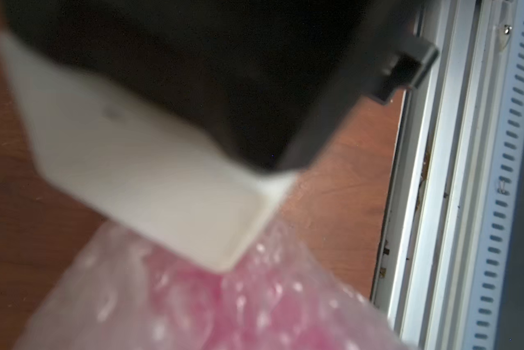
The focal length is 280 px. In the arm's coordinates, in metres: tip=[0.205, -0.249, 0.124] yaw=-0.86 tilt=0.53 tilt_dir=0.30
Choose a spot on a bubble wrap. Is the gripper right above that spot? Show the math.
Bubble wrap: pixel (249, 316)
Where the gripper would land: (217, 219)
Error right in the image: about -0.008 m (as if seen from straight overhead; perspective puts the point's pixel right of the landing spot)
Error up in the image: about 0.012 m (as if seen from straight overhead; perspective puts the point's pixel below the landing spot)
Image right, in the arm's axes = (cos(yaw), sin(yaw)) = (cos(-0.86), sin(-0.86)) = (0.652, -0.758)
Image up, in the arm's axes = (-sin(yaw), cos(yaw)) = (0.758, 0.652)
Move = error right * image right + error up * image up = -0.008 * (0.652, -0.758) + 0.012 * (0.758, 0.652) = (0.004, 0.014) m
New position = tip + move = (0.205, -0.249) + (0.004, 0.014) = (0.209, -0.235) m
Length of the move = sqrt(0.004^2 + 0.014^2) = 0.015 m
Lined up (within 0.02 m)? 0.015 < 0.02, so yes
